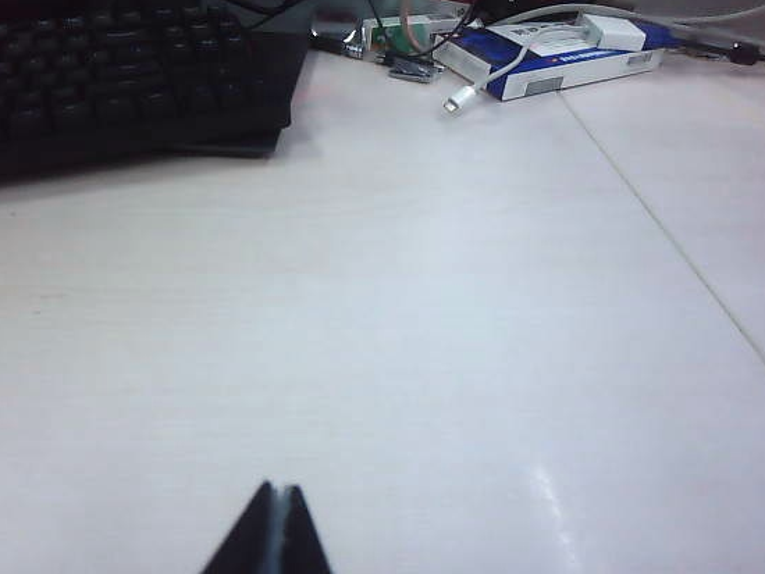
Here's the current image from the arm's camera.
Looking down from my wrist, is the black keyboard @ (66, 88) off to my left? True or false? true
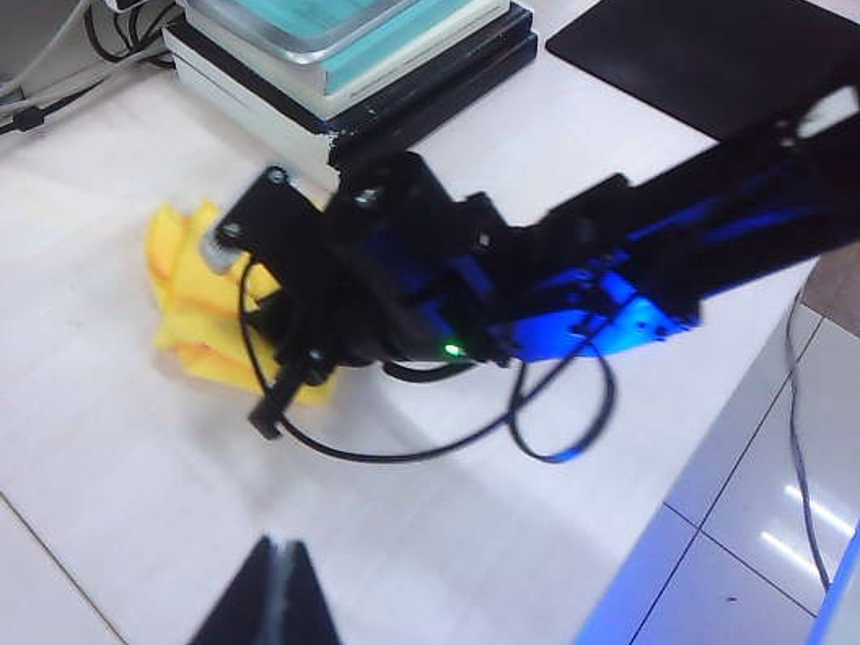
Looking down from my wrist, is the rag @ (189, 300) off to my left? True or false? true
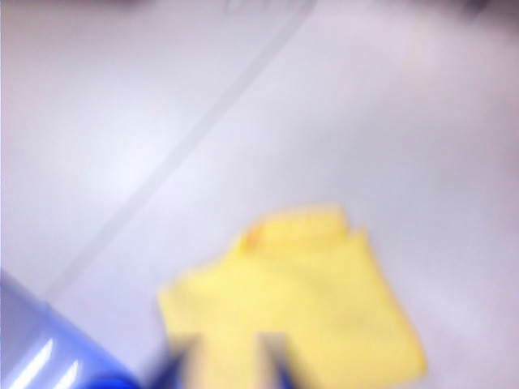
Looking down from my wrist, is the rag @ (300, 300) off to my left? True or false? false
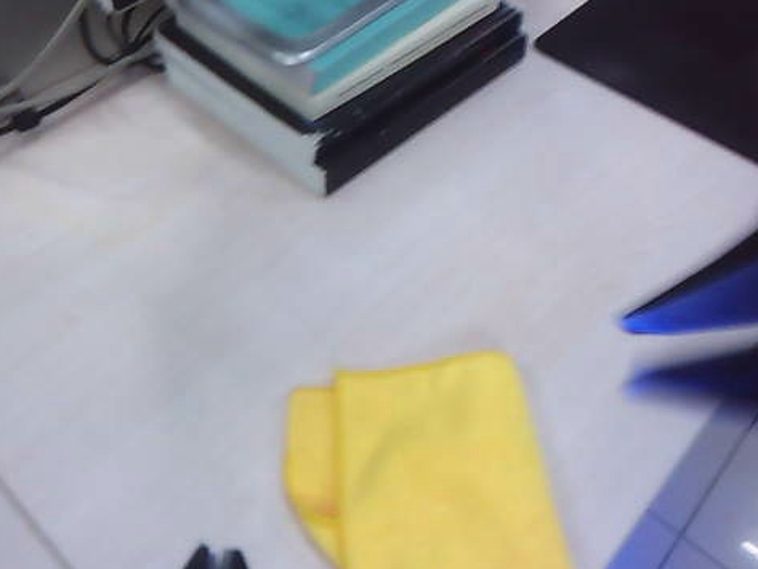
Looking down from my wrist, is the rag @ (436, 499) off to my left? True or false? false
